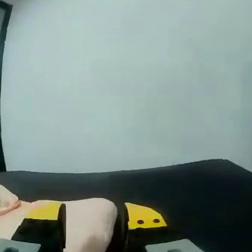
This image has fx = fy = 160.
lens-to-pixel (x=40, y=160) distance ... 748 millimetres
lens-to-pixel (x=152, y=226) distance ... 79 millimetres
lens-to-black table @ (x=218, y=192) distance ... 258 millimetres
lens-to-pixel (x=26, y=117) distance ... 770 millimetres
